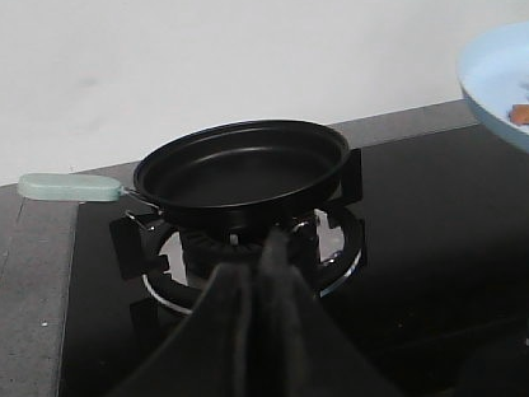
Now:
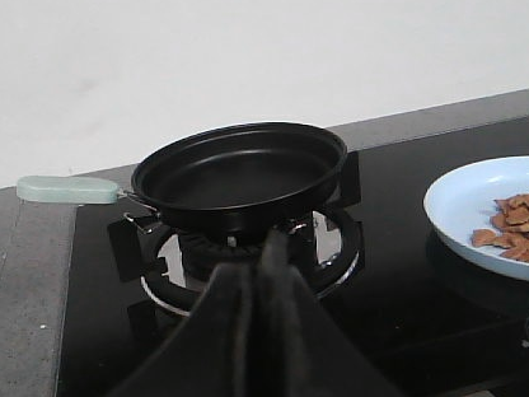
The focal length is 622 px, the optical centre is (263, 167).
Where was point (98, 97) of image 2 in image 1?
[99, 94]
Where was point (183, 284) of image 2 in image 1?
[185, 282]
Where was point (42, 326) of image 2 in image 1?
[44, 324]
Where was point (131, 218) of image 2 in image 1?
[133, 215]
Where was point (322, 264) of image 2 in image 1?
[324, 261]
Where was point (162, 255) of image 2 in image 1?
[163, 252]
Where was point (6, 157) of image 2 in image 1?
[8, 154]
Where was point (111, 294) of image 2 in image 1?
[112, 292]
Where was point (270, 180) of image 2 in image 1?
[272, 177]
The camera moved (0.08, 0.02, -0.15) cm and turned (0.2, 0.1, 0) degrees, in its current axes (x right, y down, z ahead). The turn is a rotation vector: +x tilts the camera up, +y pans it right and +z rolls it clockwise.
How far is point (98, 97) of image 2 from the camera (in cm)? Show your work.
Match in image 1: (99, 94)
Lens distortion: small
Corrected for the turn = (99, 94) rotated by (-0.2, -0.1, 0) degrees = (98, 96)
Disparity in y = 96 − 97 = -1 px, too small to triangulate
Estimated depth ≈ 71.8 cm
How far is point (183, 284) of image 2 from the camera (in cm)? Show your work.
Match in image 1: (185, 282)
Lens distortion: small
Corrected for the turn = (185, 282) rotated by (-0.2, -0.1, 0) degrees = (184, 284)
Disparity in x = 184 − 183 = 1 px, too small to triangulate
Estimated depth ≈ 46.9 cm
